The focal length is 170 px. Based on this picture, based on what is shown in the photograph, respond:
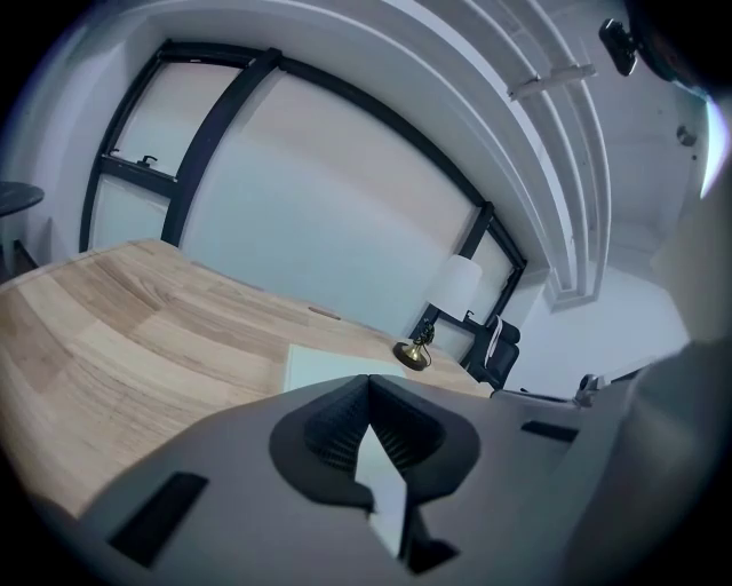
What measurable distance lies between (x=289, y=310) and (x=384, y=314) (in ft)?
2.39

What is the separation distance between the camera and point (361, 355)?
44.3 centimetres

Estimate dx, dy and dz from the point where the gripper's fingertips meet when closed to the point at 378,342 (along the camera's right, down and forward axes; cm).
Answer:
(3.3, 11.4, 45.4)

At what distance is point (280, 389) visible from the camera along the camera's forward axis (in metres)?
0.23

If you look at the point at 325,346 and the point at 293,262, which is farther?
the point at 293,262

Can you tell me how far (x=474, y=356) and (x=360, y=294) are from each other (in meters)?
1.00

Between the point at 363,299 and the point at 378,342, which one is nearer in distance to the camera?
the point at 378,342

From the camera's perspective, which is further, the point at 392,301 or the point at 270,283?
the point at 392,301

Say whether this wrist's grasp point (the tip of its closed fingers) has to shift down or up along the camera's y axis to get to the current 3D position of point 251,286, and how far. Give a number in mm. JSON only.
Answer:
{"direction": "up", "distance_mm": 72}

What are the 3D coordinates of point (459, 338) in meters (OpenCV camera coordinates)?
(0.826, 0.401, 1.394)

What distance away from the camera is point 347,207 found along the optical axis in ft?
2.68

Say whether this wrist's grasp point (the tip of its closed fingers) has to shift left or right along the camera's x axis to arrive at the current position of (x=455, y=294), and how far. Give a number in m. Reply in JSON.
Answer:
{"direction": "right", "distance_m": 0.239}

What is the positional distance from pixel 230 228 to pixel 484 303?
1895mm

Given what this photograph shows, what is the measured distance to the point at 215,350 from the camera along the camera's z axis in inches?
8.49

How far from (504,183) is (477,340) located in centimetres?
111.7

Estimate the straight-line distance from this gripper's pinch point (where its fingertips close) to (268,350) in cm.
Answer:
26.4

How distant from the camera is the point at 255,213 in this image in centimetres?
69.4

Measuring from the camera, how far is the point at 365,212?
2.785 feet

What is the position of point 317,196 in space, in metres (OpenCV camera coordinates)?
(-0.233, -0.467, 0.755)

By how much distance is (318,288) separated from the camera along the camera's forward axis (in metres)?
0.92

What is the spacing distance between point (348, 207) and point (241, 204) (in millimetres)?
519

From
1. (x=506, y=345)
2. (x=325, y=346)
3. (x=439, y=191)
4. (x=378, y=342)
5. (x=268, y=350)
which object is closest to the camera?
(x=268, y=350)

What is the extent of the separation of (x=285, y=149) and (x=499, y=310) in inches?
79.48

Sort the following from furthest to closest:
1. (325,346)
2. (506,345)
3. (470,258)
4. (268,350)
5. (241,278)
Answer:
1. (506,345)
2. (470,258)
3. (241,278)
4. (325,346)
5. (268,350)

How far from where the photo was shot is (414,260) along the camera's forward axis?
1033 millimetres

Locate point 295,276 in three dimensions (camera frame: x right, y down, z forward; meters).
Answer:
(-0.363, -0.086, 0.856)

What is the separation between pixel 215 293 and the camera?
0.33 metres
